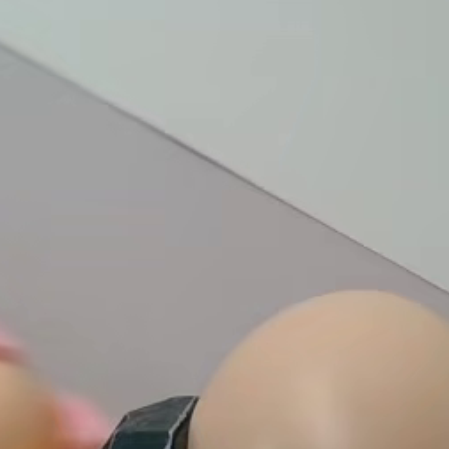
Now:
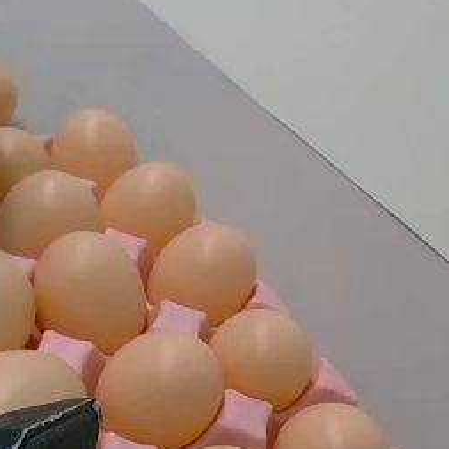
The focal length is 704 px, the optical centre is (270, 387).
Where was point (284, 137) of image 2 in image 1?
out of view
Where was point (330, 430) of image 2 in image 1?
out of view
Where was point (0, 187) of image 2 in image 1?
out of view
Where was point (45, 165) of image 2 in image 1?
out of view
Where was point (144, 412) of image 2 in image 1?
out of view
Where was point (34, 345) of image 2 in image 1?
out of view
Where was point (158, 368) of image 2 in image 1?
out of view
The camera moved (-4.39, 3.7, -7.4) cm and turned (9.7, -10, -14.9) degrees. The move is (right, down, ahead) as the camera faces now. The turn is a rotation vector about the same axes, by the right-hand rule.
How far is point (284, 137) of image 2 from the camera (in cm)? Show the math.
Match in image 1: out of view, so can't triangulate
Depth by eye ≈ 44.7 cm
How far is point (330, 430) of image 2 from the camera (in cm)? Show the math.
Match in image 1: out of view, so can't triangulate
Depth by eye ≈ 23.1 cm
